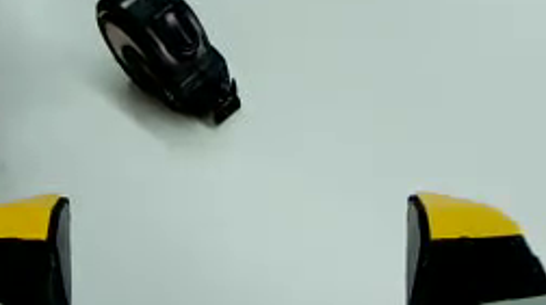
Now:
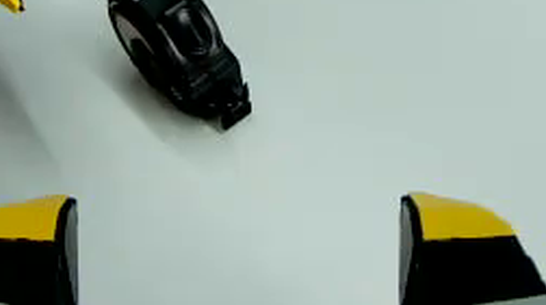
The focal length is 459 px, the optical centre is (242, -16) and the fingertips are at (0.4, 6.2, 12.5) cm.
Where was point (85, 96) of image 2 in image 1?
[78, 104]
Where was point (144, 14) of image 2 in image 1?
[133, 19]
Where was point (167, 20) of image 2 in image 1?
[156, 23]
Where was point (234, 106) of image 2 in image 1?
[224, 101]
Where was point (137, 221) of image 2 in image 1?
[138, 219]
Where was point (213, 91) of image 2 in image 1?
[203, 89]
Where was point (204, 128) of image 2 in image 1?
[197, 126]
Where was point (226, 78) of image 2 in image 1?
[214, 76]
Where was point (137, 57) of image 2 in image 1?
[128, 63]
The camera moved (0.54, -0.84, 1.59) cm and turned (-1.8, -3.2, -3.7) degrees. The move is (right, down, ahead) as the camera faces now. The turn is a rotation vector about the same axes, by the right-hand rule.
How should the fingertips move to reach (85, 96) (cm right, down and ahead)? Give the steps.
Same point in image 1: (78, 104)
Lens distortion: too large to triangulate
Depth ~ 32.8 cm
Right of the camera ~ -12.0 cm
Down from the camera ~ 8.5 cm
From the fingertips = (right, down, depth) - fingertips = (-12.0, 8.5, 32.8) - (0.4, 6.2, 12.5) = (-12.4, 2.3, 20.3) cm
Would closing now pinch that exact spot? no
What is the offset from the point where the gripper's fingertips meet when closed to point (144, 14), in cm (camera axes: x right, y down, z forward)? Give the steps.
Same point in image 1: (133, 19)
Lens distortion: small
Without the rotation = (133, 19) rotated by (1.8, 3.2, 3.7) degrees = (158, -2)
Parallax in y = -2 - 14 = -16 px
Pixels from centre = -2 - (-16) = 14 px
Depth = (focal length * move down - pixels from centre * move ahead) / parallax = (459 * (-0.84) - 14 * 1.59) / (-16) = (-385.56 - 22.26) / (-16) = -407.82 / (-16) = 25.5 cm
Right of the camera ~ -5.6 cm
Down from the camera ~ 1.6 cm
From the fingertips = (right, down, depth) - fingertips = (-5.6, 1.6, 25.5) - (0.4, 6.2, 12.5) = (-6.0, -4.6, 13.0) cm
Would closing now pinch that exact spot? no
